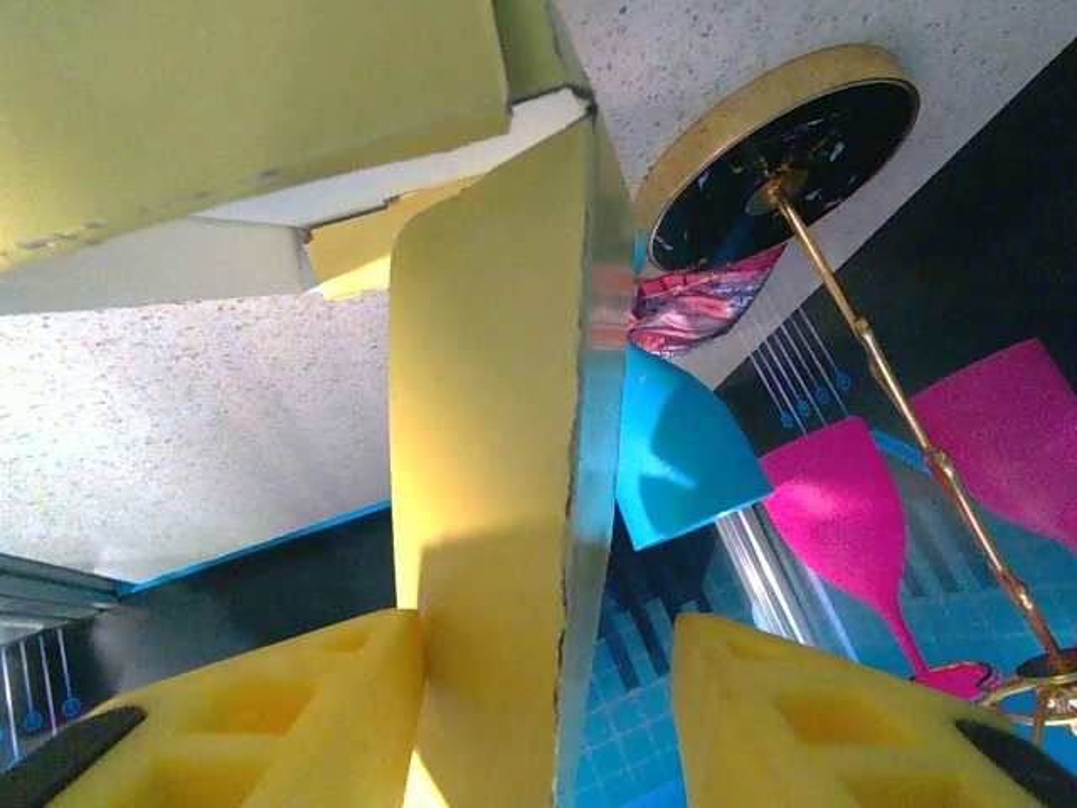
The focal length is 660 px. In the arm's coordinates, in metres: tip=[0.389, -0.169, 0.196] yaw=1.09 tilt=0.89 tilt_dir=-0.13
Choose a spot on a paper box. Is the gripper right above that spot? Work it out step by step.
Paper box: pixel (490, 423)
Going straight down, the gripper lands at: (547, 643)
Error right in the image ≈ 0.004 m
Error up in the image ≈ 0.020 m
Image right, in the arm's axes = (cos(yaw), sin(yaw)) = (cos(1.09), sin(1.09)) = (0.462, 0.887)
Image up, in the arm's axes = (-sin(yaw), cos(yaw)) = (-0.887, 0.462)
Move = error right × image right + error up × image up = 0.004 × (0.462, 0.887) + 0.020 × (-0.887, 0.462) = (-0.016, 0.013) m
Target = tip + move = (0.389, -0.169) + (-0.016, 0.013) = (0.373, -0.156) m
Length of the move = √((-0.016)² + 0.013²) = 0.021 m
Lined up (within 0.02 m)? 0.021 ≥ 0.02, so no
